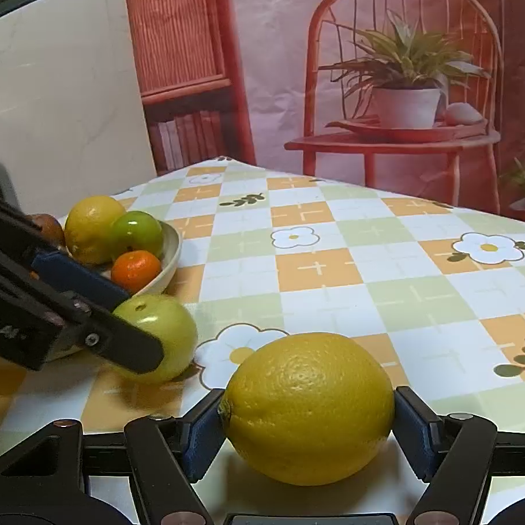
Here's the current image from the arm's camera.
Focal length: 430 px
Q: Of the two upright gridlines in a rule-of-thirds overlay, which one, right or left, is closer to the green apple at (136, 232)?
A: left
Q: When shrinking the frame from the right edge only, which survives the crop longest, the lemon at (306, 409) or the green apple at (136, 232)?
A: the green apple
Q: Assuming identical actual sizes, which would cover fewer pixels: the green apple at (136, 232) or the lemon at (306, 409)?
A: the green apple
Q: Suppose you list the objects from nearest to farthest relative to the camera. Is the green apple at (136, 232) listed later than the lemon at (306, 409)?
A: yes
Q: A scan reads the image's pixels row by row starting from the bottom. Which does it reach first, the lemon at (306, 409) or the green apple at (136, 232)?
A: the lemon
